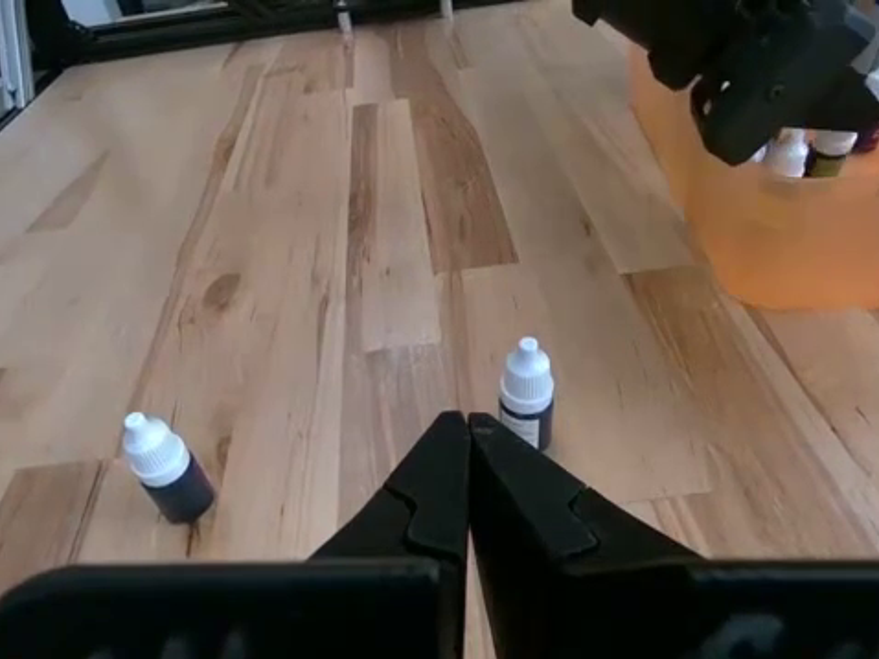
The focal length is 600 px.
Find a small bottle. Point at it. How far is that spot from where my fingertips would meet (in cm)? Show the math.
Where the fingertips would meet: pixel (466, 436), depth ≈ 10.9 cm
Small bottle: pixel (525, 385), depth ≈ 19.4 cm
Ahead = object depth - fingertip depth = 19.4 - 10.9 = 8.5 cm
Right of the fingertips ≈ 2.7 cm
Down from the fingertips ≈ -0.2 cm
Straight-line distance = sqrt(ahead^2 + right^2 + down^2) = sqrt(8.5^2 + 2.7^2 + (-0.2)^2) = 8.9 cm
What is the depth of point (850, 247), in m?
0.231
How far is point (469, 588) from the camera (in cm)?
18.4
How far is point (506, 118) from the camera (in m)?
0.422
